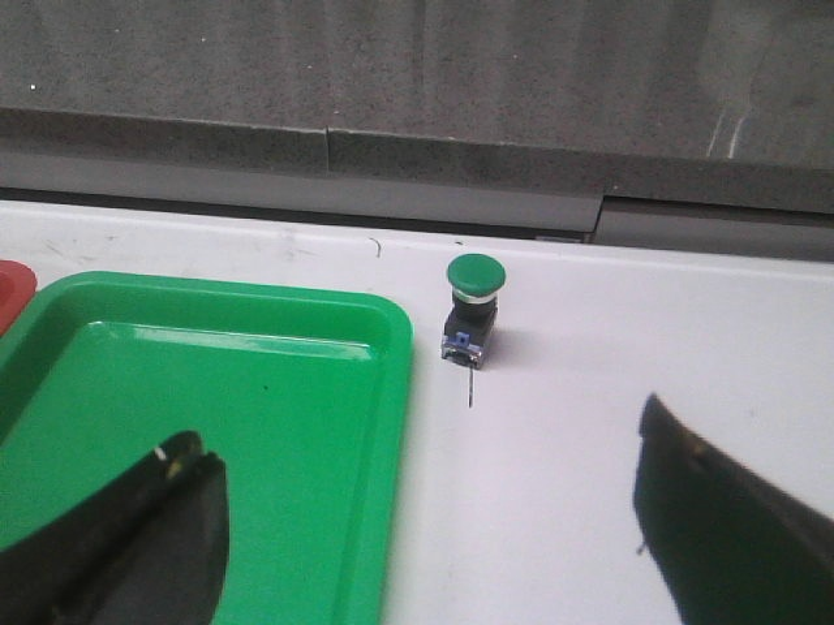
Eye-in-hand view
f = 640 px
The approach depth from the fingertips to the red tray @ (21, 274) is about 33.7 cm.
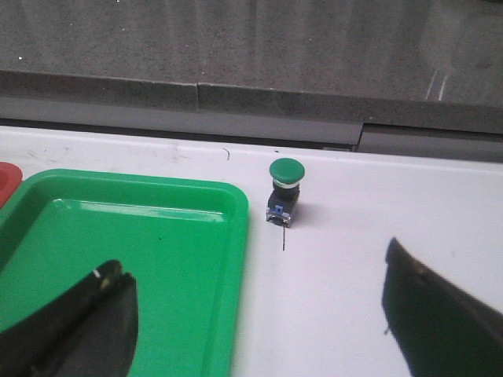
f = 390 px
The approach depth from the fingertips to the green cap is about 28.9 cm.
